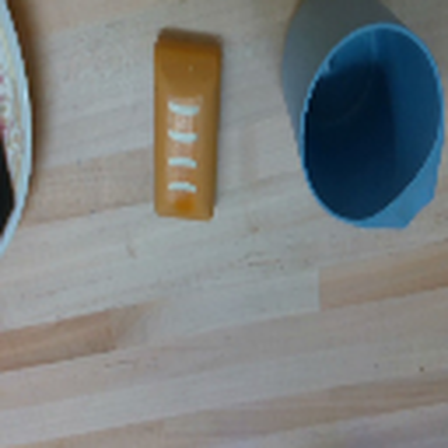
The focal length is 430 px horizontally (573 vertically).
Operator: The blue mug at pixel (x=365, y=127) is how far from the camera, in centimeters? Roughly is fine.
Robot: 30 centimeters
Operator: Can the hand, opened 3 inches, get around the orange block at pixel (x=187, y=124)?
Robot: yes
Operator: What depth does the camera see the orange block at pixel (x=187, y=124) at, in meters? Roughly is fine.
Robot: 0.30 meters
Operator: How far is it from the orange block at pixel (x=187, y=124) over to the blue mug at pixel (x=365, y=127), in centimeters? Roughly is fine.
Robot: 12 centimeters
